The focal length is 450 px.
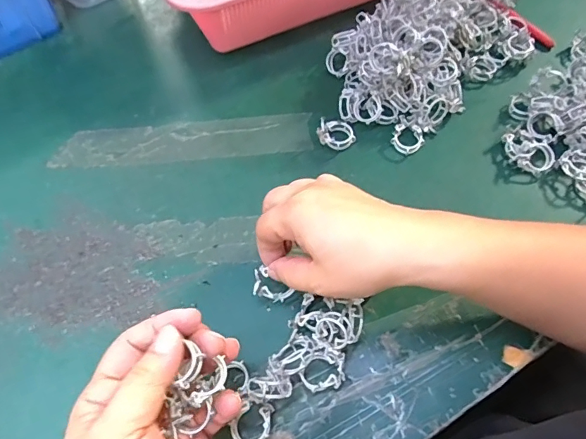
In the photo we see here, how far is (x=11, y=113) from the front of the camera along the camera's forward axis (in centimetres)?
44.1

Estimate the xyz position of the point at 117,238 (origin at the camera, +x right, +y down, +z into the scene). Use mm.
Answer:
(-140, 15, 367)

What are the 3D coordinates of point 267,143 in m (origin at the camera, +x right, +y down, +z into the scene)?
(-0.023, -0.068, 0.403)

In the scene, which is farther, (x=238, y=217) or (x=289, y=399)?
(x=238, y=217)

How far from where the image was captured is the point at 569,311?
245mm

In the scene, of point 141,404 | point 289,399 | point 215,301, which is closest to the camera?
point 141,404

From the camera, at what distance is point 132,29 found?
49.4cm

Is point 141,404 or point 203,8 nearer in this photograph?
point 141,404

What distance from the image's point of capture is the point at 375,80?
1.287 feet

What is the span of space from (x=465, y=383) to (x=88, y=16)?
526 mm

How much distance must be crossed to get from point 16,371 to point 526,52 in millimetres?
500

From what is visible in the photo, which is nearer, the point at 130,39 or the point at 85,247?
the point at 85,247

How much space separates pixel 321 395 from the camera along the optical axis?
11.67 inches

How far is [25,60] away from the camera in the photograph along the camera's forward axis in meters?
0.477

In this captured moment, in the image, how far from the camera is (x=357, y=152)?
39.1cm

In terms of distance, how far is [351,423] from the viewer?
0.944 ft

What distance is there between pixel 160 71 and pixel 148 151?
100 millimetres

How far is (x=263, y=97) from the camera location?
430 millimetres

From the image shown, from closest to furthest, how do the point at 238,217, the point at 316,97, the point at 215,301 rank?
the point at 215,301 < the point at 238,217 < the point at 316,97

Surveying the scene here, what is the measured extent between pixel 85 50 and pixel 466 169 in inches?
15.74

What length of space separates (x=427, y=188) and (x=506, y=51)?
7.05 inches

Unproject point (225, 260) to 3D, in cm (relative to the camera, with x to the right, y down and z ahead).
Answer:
(-5.2, 3.2, 35.1)

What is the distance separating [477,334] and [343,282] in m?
0.122
